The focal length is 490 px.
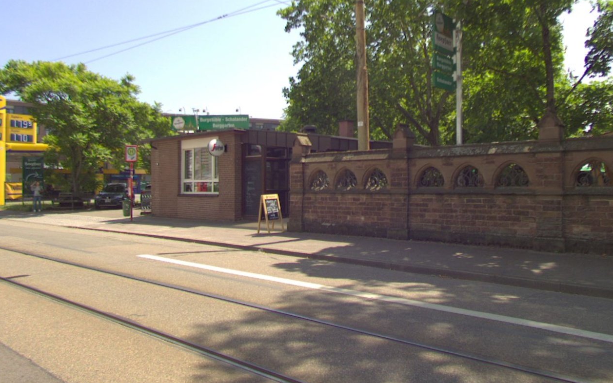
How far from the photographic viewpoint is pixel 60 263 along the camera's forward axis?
10573mm

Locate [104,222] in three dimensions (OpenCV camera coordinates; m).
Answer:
(-9.83, 1.49, 23.81)

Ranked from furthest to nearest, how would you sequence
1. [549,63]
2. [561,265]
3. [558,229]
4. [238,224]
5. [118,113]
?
[118,113] > [238,224] > [549,63] > [558,229] > [561,265]

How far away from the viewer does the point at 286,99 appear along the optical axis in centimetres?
3137

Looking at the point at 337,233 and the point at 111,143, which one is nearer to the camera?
the point at 337,233

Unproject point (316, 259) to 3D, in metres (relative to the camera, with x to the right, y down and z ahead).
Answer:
(0.23, 1.47, 10.83)

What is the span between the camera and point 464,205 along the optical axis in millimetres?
11057

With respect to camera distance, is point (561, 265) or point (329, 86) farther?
point (329, 86)

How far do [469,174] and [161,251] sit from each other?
26.5 ft

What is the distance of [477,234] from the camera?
10.9 meters

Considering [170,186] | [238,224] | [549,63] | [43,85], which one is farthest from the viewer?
[43,85]

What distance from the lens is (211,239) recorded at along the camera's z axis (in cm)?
1532

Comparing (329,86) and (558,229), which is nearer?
(558,229)

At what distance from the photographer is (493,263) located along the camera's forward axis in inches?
383

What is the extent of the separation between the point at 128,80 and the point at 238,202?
18.5 m

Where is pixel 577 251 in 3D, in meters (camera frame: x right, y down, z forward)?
(5.33, 1.14, 9.54)

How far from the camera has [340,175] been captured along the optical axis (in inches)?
531

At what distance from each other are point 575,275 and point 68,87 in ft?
85.6

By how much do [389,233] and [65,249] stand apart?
28.4ft

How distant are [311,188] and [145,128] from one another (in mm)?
21433

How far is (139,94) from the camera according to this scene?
32.2 m

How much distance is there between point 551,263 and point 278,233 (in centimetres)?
868

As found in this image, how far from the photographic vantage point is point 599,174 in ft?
36.0
